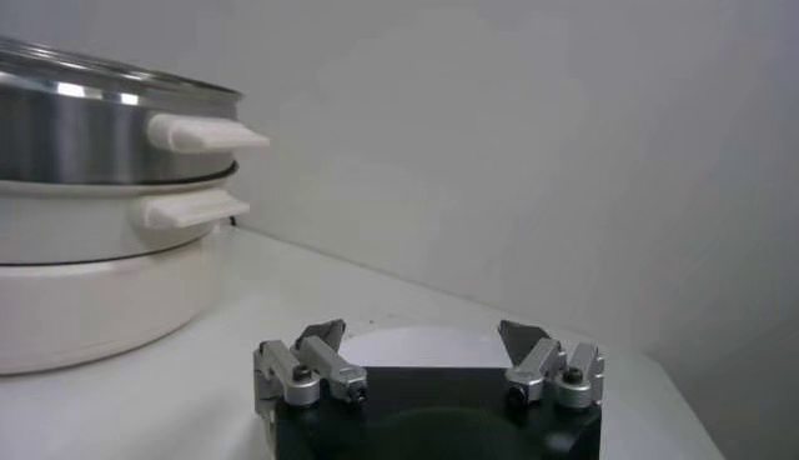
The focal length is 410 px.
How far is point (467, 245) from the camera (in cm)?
58.3
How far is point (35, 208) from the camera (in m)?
0.258
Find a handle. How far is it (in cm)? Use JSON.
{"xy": [179, 133], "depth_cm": 28.0}
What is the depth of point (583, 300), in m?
0.558
